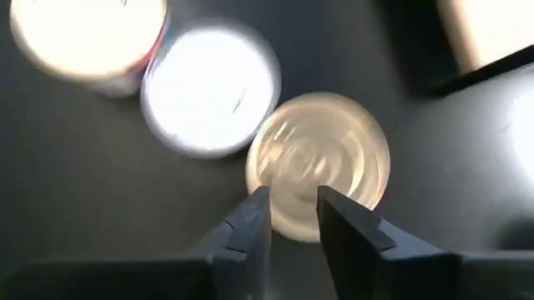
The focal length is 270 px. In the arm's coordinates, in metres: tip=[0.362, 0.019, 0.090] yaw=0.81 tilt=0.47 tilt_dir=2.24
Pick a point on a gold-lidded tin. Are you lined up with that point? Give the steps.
Gold-lidded tin: at (321, 162)
Spot straight below the gripper: (286, 193)
Gap right in the picture ≈ 0.019 m
Gap up in the picture ≈ 0.017 m
Picture right, in the arm's axes = (cos(yaw), sin(yaw)) = (cos(0.81), sin(0.81)) = (0.689, 0.724)
Picture up, in the arm's axes = (-sin(yaw), cos(yaw)) = (-0.724, 0.689)
Move = gap right × picture right + gap up × picture up = 0.019 × (0.689, 0.724) + 0.017 × (-0.724, 0.689) = (0.001, 0.025) m
Goal = tip + move = (0.362, 0.019) + (0.001, 0.025) = (0.363, 0.044) m
Distance to move = √(0.001² + 0.025²) = 0.025 m
Lined up (within 0.02 m)? 0.025 ≥ 0.02, so no
